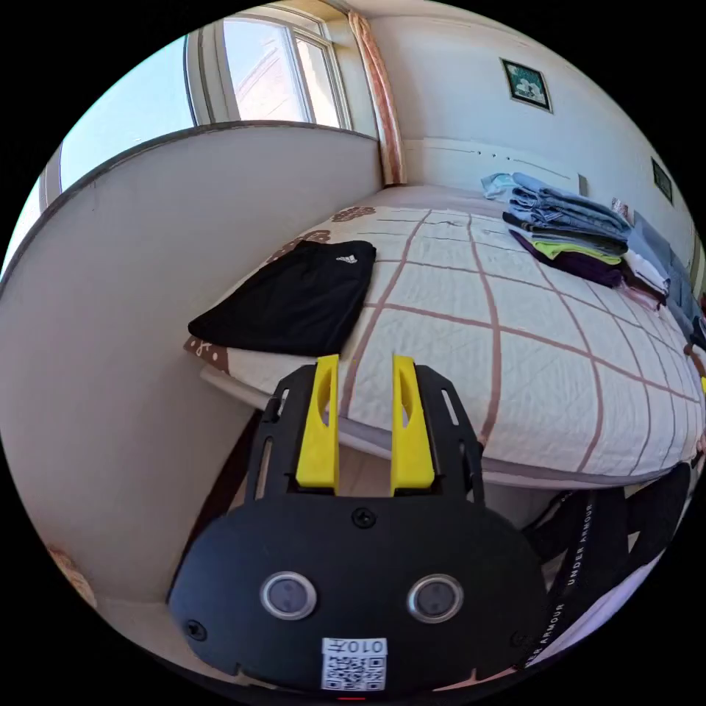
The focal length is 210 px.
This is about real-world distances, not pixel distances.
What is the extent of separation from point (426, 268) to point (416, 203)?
0.90 meters

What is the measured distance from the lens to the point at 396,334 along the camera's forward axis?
33.4 cm

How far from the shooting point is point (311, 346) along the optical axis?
1.143ft

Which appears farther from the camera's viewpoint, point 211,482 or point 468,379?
point 211,482

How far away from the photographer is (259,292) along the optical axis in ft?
1.69

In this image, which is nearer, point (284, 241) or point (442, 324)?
point (442, 324)

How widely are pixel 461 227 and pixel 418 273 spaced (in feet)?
1.55

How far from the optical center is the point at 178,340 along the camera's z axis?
1.739 feet

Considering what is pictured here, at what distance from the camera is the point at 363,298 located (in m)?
0.40

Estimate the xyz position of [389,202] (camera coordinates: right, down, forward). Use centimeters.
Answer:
(21.2, -95.6, 102.9)

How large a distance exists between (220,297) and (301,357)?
0.53 meters

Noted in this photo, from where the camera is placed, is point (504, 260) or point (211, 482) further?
point (211, 482)

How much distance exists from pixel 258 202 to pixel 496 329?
0.93 meters

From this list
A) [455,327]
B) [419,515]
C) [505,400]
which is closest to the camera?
[419,515]

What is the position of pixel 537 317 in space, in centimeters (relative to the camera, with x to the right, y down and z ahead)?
(37.3, -8.7, 31.5)

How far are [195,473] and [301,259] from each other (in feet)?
3.13

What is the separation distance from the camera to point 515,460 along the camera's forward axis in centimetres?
21.7

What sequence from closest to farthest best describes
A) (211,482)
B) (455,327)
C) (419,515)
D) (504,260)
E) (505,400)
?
(419,515), (505,400), (455,327), (504,260), (211,482)

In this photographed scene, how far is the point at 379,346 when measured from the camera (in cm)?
32.8

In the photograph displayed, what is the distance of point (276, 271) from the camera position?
0.57 m

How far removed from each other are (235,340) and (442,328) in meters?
0.41

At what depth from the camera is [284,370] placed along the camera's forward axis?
0.35 m

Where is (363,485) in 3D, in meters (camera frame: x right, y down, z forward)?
(0.041, 0.551, 0.813)
